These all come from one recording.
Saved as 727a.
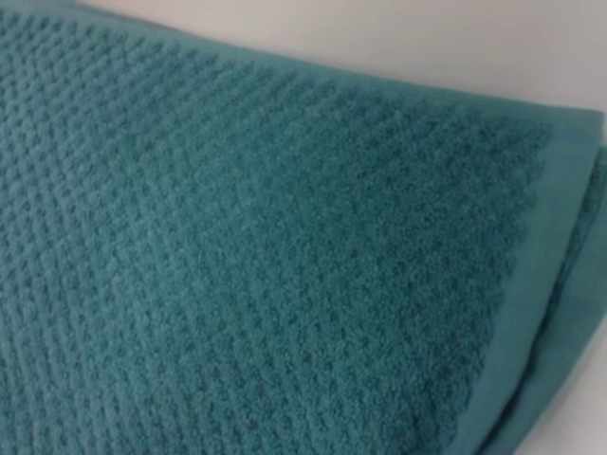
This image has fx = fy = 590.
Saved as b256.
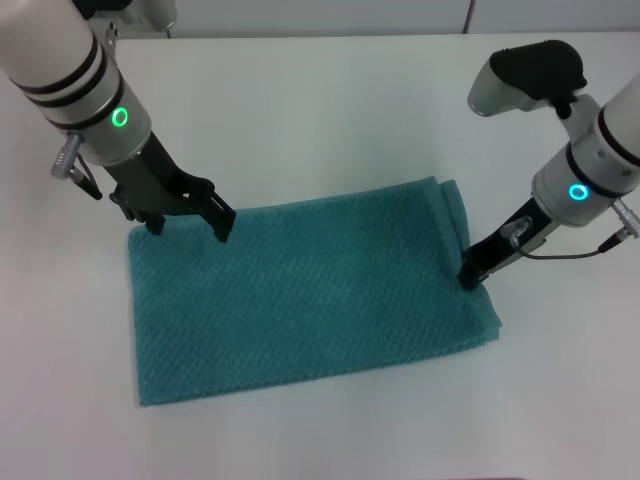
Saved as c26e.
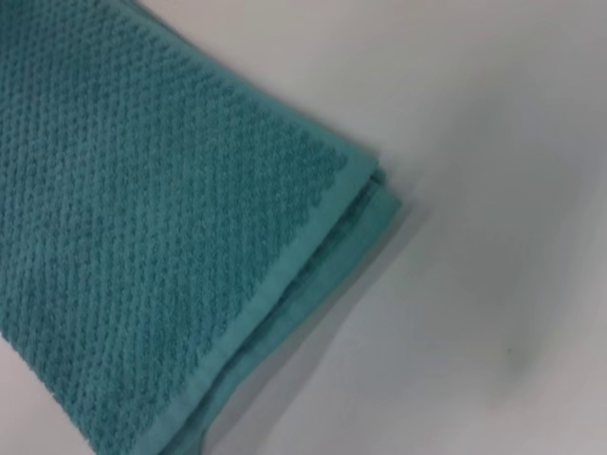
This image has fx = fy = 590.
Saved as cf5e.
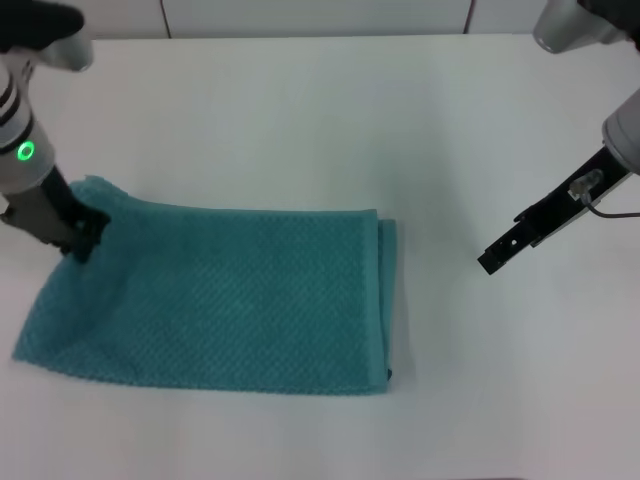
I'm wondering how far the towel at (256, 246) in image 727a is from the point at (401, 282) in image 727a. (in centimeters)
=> 5.3 cm or so.
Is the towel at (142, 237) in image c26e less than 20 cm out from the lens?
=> Nope.
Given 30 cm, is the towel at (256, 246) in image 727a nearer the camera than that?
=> Yep.
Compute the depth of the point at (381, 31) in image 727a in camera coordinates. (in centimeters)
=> It's about 21.0 cm away.
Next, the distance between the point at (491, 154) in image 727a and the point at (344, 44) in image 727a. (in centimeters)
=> About 6.5 cm.
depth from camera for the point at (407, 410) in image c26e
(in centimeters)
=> It's 27.2 cm away.
